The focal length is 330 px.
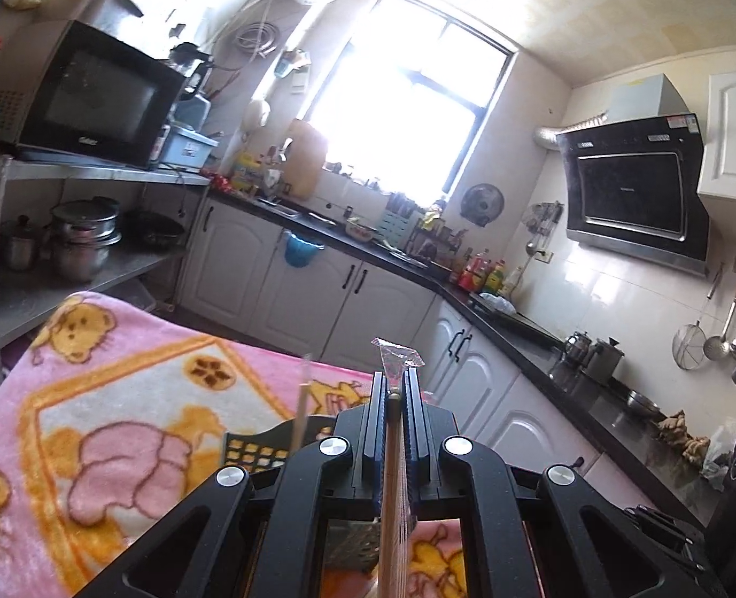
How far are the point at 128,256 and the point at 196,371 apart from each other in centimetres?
87.9

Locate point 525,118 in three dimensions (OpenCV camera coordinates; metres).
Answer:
(1.143, -1.358, 1.983)

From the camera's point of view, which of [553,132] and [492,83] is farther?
[492,83]

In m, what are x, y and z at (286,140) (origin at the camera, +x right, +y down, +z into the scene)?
(-0.456, -0.866, 1.620)

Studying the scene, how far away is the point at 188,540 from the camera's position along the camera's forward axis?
4.8 centimetres

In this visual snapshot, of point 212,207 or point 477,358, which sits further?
point 212,207

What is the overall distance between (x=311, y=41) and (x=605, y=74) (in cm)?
210.4

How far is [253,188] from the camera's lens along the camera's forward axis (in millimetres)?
1638

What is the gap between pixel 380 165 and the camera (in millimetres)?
2078

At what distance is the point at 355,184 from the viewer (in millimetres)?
2029

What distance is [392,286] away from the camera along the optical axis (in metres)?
1.629

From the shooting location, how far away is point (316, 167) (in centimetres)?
194.6

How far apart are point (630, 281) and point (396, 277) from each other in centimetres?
112.4

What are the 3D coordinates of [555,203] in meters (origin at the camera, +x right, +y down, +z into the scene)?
(1.189, -0.623, 1.803)

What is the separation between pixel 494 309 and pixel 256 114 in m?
1.623

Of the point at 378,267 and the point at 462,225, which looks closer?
the point at 378,267

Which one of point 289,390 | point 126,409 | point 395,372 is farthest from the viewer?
point 289,390

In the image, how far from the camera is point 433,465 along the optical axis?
0.240 ft

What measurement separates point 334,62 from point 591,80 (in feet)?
6.420

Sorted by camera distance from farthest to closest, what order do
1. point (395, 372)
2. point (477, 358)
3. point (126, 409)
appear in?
point (477, 358), point (126, 409), point (395, 372)

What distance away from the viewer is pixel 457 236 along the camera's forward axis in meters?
2.079

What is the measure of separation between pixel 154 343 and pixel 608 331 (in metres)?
1.560

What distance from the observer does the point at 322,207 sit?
2034 millimetres
